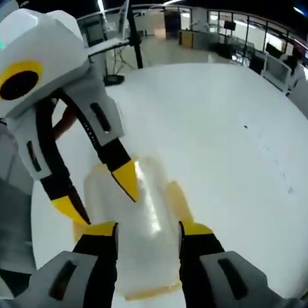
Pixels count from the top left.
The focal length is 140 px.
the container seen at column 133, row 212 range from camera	8.2 inches
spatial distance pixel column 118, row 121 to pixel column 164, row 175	6.4 inches
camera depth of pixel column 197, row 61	105.5 inches
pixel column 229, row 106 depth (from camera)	14.0 inches
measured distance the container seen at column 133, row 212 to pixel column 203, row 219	4.6 inches
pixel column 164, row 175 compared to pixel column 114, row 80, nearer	pixel column 164, row 175
